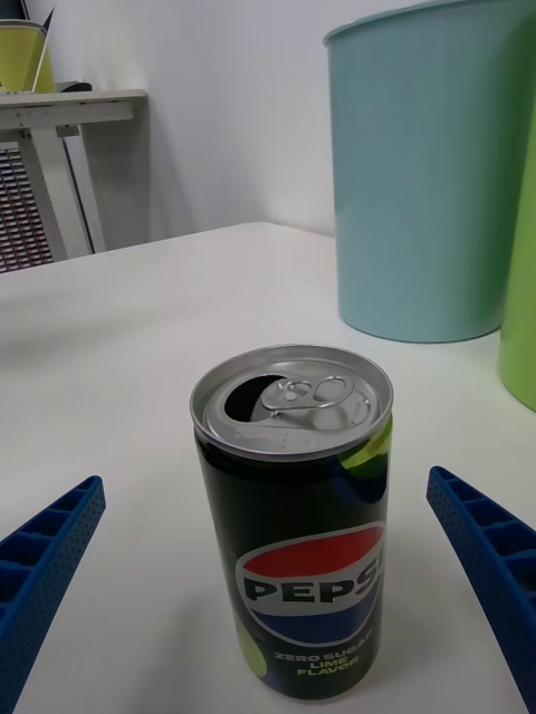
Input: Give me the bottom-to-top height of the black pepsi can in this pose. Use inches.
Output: around 4.0 inches
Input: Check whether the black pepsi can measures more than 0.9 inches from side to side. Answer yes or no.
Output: yes
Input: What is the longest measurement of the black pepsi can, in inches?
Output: around 4.3 inches
